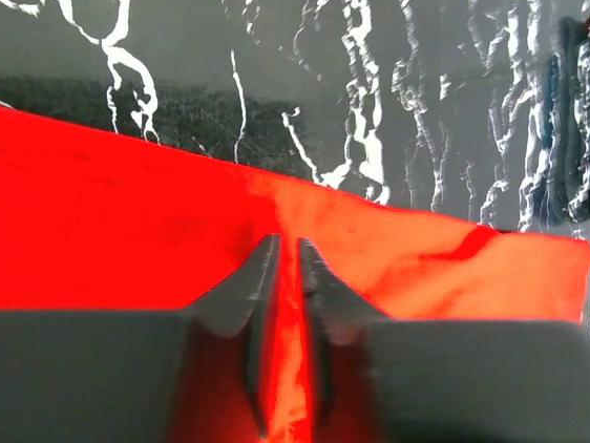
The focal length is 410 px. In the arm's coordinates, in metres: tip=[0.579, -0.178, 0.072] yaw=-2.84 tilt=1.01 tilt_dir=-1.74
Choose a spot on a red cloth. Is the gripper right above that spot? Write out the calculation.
Red cloth: at (78, 217)
Where the gripper would land: (230, 236)
Offset right in the picture ≈ -0.063 m
Offset up in the picture ≈ 0.010 m
Picture right, in the arm's axes = (cos(yaw), sin(yaw)) = (cos(-2.84), sin(-2.84)) = (-0.955, -0.297)
Picture up, in the arm's axes = (-sin(yaw), cos(yaw)) = (0.297, -0.955)
Move = offset right * picture right + offset up * picture up = -0.063 * (-0.955, -0.297) + 0.010 * (0.297, -0.955) = (0.063, 0.009) m
Target = tip + move = (0.579, -0.178) + (0.063, 0.009) = (0.642, -0.169) m
Length of the move = sqrt(0.063^2 + 0.009^2) = 0.064 m
Lined up (within 0.02 m)? 0.064 >= 0.02, so no
